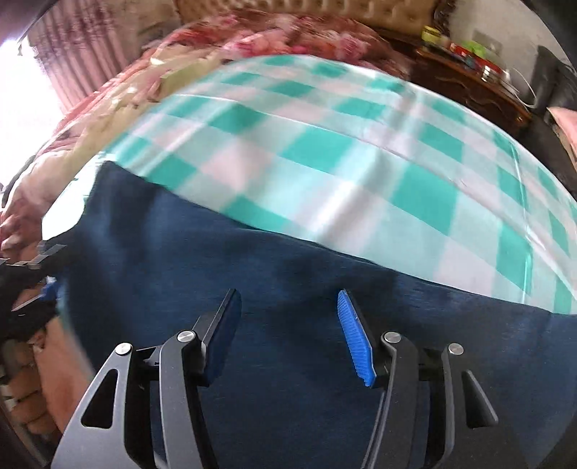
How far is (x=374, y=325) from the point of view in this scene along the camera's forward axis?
0.082m

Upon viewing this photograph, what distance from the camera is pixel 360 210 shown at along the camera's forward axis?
0.164 metres

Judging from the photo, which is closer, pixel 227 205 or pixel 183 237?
pixel 183 237

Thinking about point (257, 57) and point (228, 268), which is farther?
point (257, 57)

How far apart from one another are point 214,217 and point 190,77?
1.616 ft

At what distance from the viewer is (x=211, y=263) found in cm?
13.9

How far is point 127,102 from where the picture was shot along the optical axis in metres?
0.370

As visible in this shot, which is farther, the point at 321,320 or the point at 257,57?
the point at 257,57

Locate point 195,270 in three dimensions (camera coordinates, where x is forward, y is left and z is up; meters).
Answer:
(0.138, 0.063, -0.021)

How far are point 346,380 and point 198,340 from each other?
3.28 inches

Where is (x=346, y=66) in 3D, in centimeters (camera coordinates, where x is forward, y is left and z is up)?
(32.8, -11.1, 33.8)

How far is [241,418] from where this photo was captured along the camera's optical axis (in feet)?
0.317

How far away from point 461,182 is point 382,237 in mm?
121

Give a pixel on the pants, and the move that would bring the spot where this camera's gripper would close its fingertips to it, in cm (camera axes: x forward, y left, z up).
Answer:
(288,288), offset (-0.1, 0.2, 0.7)

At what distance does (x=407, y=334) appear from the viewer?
10.7 centimetres

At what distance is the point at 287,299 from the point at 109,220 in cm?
17.6

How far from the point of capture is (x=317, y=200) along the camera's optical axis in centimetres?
17.3

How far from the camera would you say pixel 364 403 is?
94 millimetres
